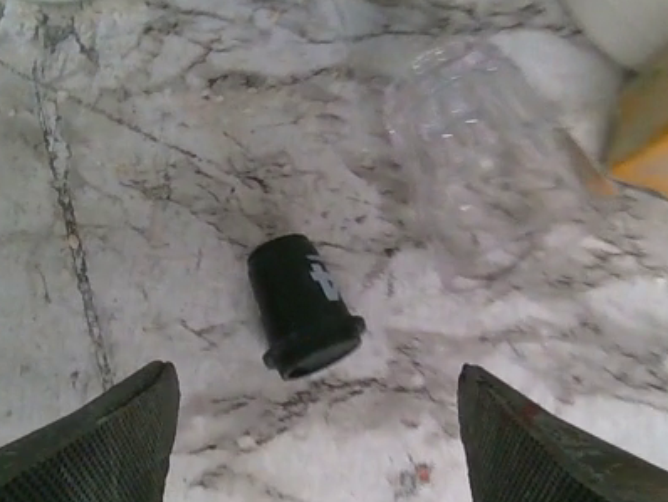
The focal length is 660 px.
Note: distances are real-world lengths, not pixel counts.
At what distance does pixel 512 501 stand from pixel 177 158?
0.185m

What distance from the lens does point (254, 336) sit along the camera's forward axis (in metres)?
0.238

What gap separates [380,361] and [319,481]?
0.048m

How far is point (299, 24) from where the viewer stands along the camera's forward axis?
26.9 centimetres

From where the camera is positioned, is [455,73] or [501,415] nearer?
[501,415]

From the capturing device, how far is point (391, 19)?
275 mm

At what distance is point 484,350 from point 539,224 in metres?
0.056

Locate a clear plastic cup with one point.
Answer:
(475,162)

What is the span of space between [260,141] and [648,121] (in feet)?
0.473

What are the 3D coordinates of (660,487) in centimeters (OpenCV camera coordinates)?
(4.0, 2.9, 7.9)

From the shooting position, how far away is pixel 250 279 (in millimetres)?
226

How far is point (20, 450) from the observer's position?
9.2cm

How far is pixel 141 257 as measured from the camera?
0.784 ft

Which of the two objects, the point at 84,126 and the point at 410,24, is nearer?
the point at 84,126

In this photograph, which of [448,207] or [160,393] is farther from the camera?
[448,207]

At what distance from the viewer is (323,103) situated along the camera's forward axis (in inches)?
10.33

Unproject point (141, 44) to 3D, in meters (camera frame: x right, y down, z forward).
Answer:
(-0.075, -0.080, 0.259)

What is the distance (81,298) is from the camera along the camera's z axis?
0.233m
